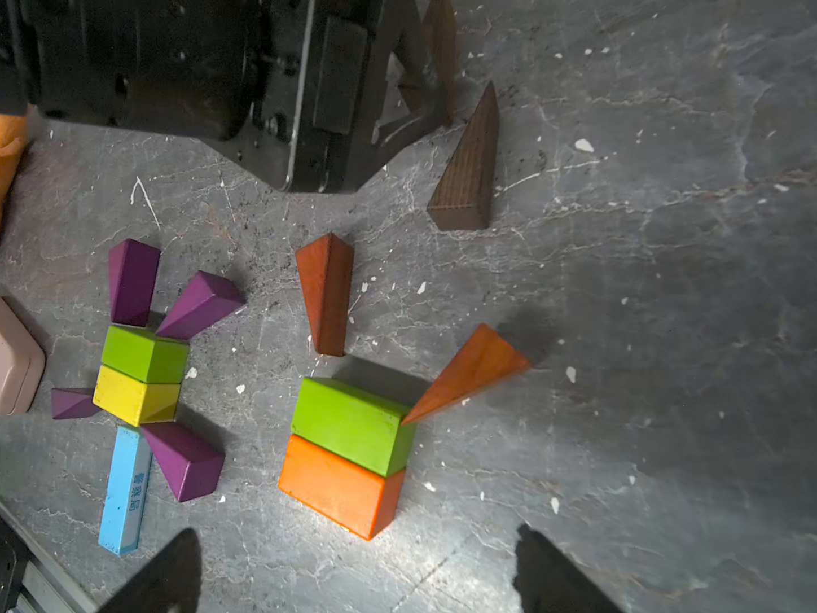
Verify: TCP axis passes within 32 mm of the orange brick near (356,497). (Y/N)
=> N
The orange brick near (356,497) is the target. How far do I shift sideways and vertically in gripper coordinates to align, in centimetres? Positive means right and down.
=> -0.5, 6.5
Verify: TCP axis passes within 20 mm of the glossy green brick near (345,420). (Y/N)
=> N
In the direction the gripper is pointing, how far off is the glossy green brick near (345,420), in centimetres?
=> 9.4
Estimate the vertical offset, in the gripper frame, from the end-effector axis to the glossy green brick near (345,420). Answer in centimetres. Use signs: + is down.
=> 3.9
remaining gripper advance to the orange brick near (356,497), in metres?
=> 0.071
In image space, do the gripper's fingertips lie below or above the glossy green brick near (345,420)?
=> below
